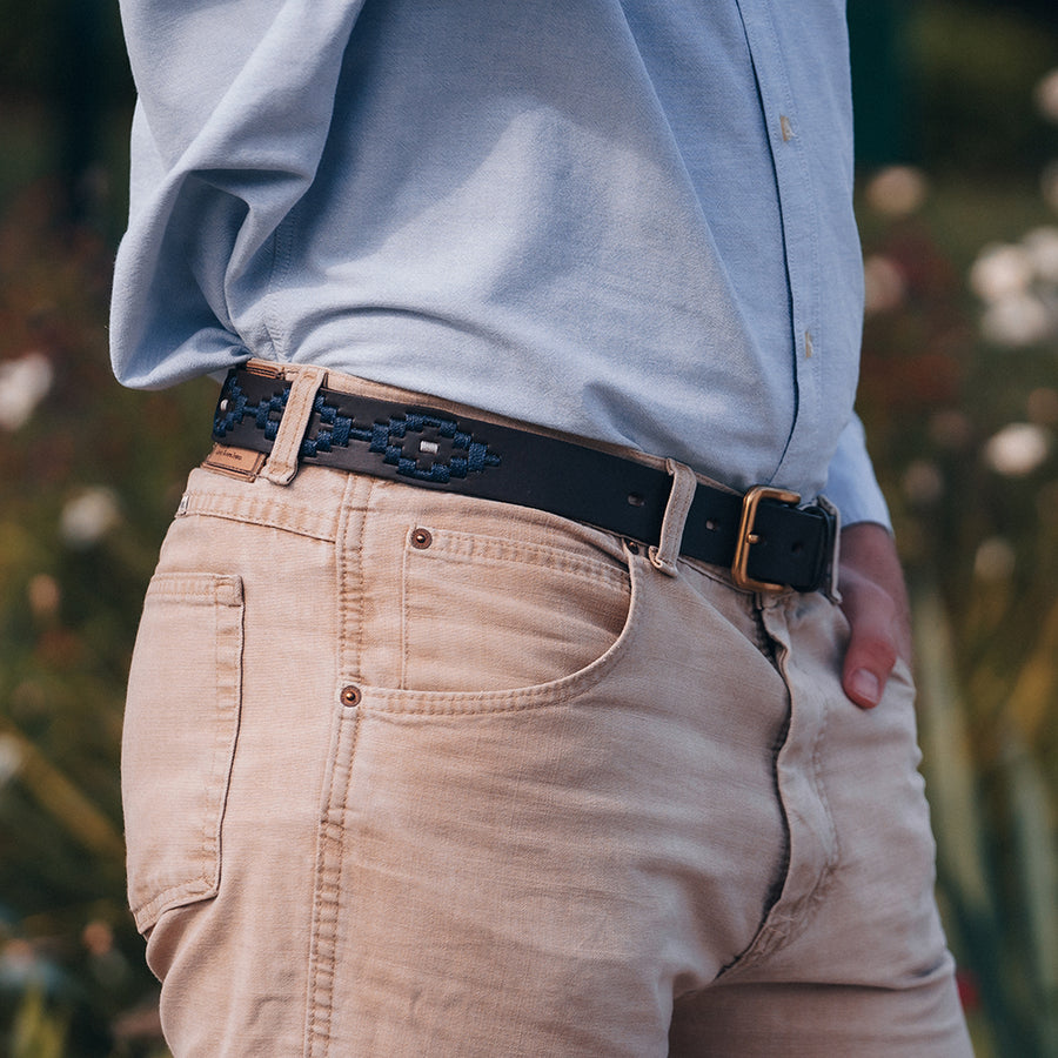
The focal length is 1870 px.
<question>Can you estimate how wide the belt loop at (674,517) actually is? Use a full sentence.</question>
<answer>The span of the belt loop at (674,517) from edge to edge is 1 cm.</answer>
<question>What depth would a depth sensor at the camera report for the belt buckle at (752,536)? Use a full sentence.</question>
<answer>The belt buckle at (752,536) is at a depth of 91 cm.</answer>
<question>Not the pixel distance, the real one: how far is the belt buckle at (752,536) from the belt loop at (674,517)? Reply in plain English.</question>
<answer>Straight-line distance, the belt buckle at (752,536) to the belt loop at (674,517): 6 cm.</answer>
